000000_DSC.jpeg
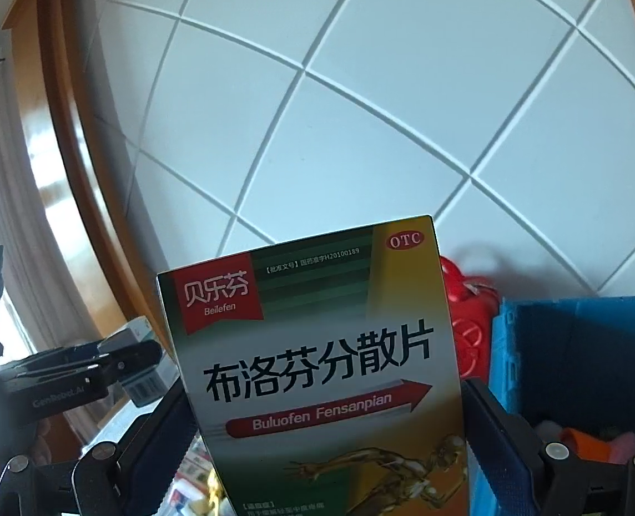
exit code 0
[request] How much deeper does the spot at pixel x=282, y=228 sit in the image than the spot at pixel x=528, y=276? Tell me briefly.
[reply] Approximately 19.9 centimeters.
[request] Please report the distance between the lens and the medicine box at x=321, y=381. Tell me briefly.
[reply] Maybe 9.2 centimeters.
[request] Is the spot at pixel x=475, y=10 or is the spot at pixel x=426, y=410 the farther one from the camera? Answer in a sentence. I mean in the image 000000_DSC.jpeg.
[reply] My answer is the spot at pixel x=475, y=10.
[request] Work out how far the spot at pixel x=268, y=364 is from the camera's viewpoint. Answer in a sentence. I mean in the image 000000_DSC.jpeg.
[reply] Its depth is about 9.2 centimeters.
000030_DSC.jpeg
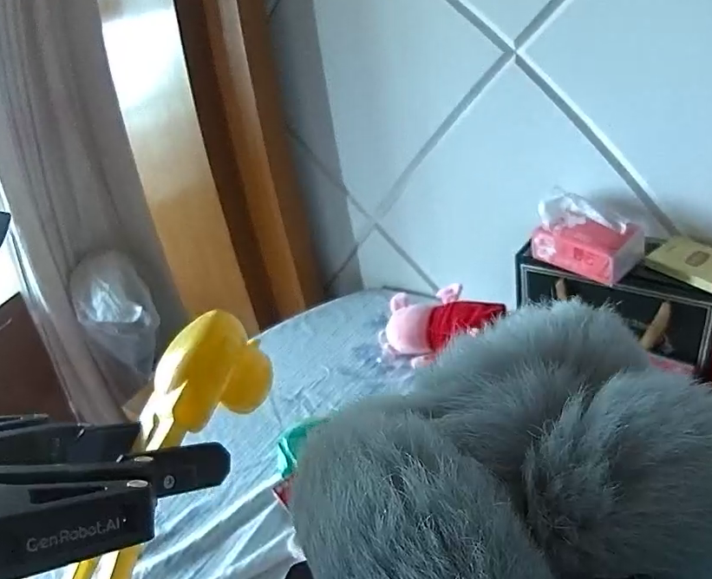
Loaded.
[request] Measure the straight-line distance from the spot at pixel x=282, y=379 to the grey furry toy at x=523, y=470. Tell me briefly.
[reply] About 78.9 centimeters.
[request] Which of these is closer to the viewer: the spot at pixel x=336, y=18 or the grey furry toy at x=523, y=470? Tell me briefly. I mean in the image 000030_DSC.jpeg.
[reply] Closer: the grey furry toy at x=523, y=470
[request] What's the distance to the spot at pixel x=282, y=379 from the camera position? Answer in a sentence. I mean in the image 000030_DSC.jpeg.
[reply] The depth is 85.1 centimeters.
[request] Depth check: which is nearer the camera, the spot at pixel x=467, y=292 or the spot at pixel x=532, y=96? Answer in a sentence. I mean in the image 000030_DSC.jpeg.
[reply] The spot at pixel x=532, y=96 is the nearer one.
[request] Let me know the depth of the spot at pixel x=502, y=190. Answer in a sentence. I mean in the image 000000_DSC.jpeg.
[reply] Its depth is about 62.4 centimeters.
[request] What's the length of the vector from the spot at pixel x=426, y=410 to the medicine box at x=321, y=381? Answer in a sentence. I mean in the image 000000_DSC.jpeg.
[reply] They're about 3.3 centimeters apart.
